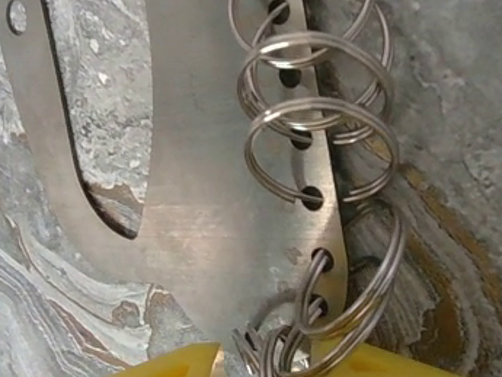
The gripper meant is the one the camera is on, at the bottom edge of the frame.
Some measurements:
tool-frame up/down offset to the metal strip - up by 1.1 cm
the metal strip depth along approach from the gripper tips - 2.0 cm
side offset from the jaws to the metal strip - left by 0.9 cm
